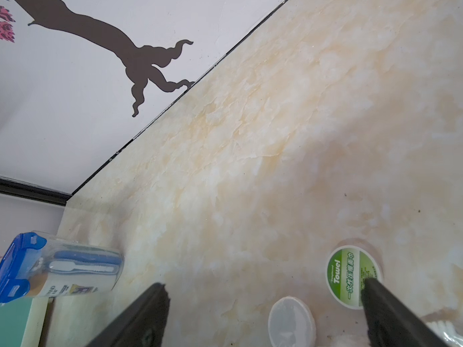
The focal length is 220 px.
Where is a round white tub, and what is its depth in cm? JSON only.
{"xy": [291, 327], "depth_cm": 20.7}
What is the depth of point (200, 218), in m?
0.35
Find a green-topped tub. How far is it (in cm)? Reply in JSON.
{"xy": [354, 276], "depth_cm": 19.7}
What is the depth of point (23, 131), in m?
0.56
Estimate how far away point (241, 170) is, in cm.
33.4
